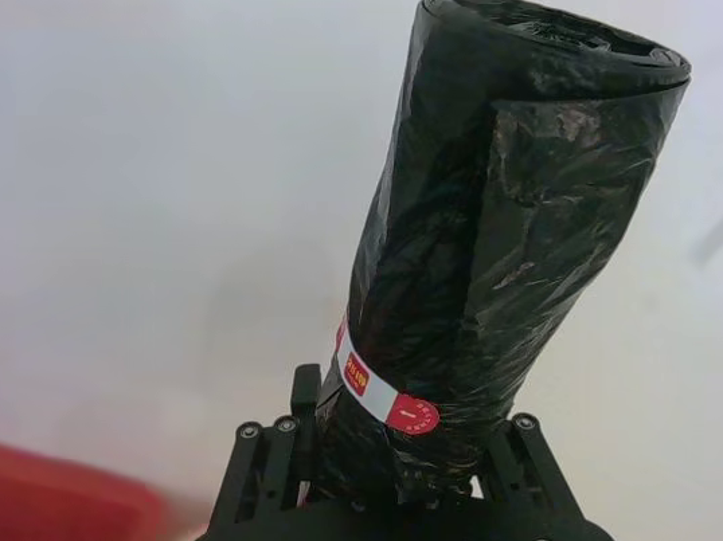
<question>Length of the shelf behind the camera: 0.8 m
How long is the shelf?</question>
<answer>0.8 m</answer>
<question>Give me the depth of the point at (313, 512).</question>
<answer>~11.1 cm</answer>
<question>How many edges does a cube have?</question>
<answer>A cube has 12 edges.</answer>
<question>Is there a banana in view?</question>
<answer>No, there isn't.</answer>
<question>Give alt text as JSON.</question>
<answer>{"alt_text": "A roll of black plastic bags with a red and white label band, held between the dark jaws of a gripper against a pale background."}</answer>
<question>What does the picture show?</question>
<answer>A black gripper holds a shiny roll of black plastic bags in front of a pale, blurry background.</answer>
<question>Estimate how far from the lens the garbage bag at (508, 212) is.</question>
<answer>~7.8 cm</answer>
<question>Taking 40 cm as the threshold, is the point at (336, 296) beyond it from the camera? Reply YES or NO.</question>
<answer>NO</answer>
